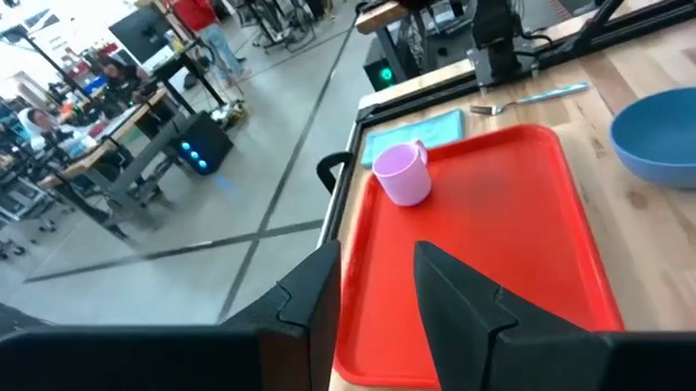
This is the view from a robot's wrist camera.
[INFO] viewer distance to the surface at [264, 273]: 2.12 metres
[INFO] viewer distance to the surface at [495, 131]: 0.65 metres
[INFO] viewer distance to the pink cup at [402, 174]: 0.59 metres
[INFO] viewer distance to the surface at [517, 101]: 0.71 metres
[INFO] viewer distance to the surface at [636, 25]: 0.67 metres
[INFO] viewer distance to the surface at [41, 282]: 3.75 metres
